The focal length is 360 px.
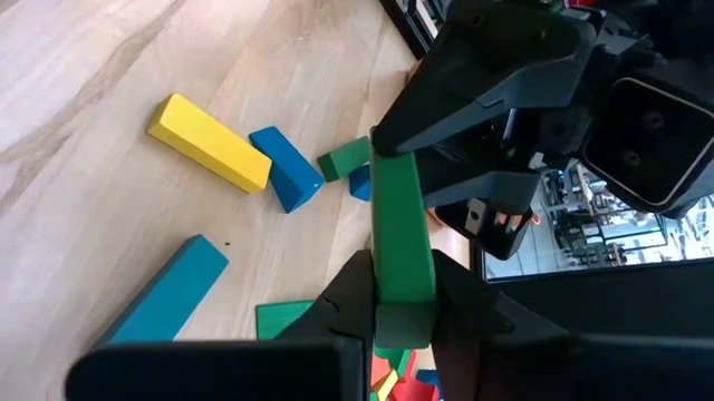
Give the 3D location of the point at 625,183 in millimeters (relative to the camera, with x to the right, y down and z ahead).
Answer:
(118, -8, 159)

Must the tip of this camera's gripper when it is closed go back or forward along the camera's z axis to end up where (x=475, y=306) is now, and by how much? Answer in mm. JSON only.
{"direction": "back", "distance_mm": 40}

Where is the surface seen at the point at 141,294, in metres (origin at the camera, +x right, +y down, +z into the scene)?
(-0.107, 0.045, 0.175)

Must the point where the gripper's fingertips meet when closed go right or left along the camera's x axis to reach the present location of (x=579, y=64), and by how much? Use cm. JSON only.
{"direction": "right", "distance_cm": 6.6}

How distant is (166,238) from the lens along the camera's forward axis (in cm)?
19.6

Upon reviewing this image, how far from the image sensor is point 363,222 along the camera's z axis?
358 mm

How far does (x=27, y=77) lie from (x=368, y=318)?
0.196m

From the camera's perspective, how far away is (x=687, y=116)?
136 millimetres

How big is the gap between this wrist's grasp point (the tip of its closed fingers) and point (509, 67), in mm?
88

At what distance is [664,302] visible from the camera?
3.776ft

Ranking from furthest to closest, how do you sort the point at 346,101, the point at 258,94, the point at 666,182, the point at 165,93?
the point at 346,101, the point at 258,94, the point at 165,93, the point at 666,182

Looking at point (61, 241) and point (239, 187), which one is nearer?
point (61, 241)

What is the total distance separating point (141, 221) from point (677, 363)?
211 millimetres

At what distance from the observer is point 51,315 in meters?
0.150

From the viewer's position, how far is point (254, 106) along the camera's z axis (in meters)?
0.274

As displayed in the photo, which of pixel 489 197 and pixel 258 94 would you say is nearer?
pixel 489 197

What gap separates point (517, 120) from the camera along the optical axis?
0.561 ft

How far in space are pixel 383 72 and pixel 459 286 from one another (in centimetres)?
44.6

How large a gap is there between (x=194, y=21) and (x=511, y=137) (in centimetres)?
22.0

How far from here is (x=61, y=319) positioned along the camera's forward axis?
152 millimetres

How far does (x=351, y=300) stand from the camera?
72 mm

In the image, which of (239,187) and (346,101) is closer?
(239,187)

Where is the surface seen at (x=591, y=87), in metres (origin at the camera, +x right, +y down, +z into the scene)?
(0.100, -0.049, 0.154)

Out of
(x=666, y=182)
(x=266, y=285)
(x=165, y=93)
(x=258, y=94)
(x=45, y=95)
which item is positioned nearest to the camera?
(x=666, y=182)

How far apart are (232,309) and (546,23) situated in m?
0.213

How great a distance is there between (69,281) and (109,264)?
0.056 ft

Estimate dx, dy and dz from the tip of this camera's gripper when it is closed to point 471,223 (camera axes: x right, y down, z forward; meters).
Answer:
(0.057, -0.006, 0.109)
